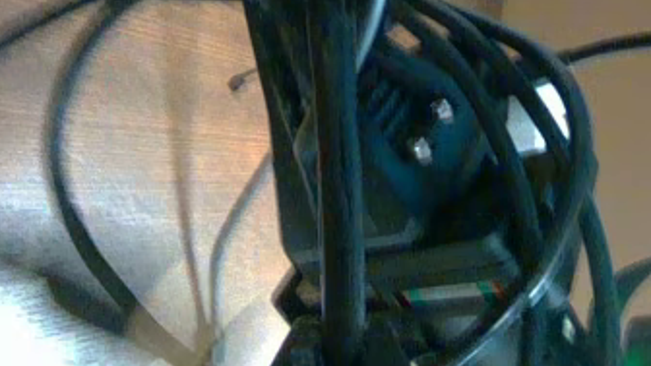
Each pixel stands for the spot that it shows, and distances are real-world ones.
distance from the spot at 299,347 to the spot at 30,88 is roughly 21.6 centimeters
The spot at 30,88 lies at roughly 25.6 centimeters from the camera.
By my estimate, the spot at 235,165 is 38.7 centimeters from the camera.
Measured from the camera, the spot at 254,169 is 40.4 centimeters away.
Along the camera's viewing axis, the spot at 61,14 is 26.1 centimeters out.
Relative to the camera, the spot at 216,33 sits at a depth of 34.8 centimeters.
